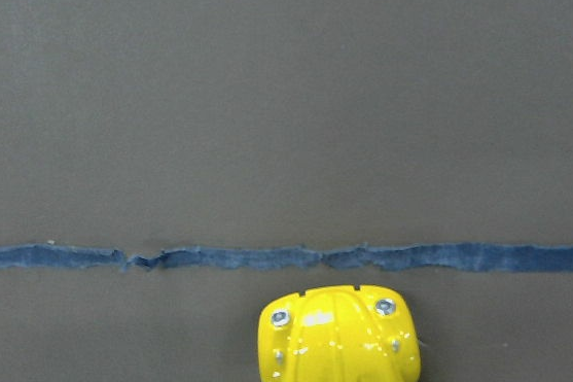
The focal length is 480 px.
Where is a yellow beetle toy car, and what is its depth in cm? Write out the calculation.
Position in the image: (337, 345)
Opposite edges: (258, 350), (418, 350)
Apparent span = 418 - 258 = 160 px
Real span ≈ 4.7 cm
Distance from the camera = focal length × real span / apparent span = 480 × 4.7 / 160 = 14.1 cm
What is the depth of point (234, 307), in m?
0.163
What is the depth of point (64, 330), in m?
0.166
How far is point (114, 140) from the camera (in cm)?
16.4
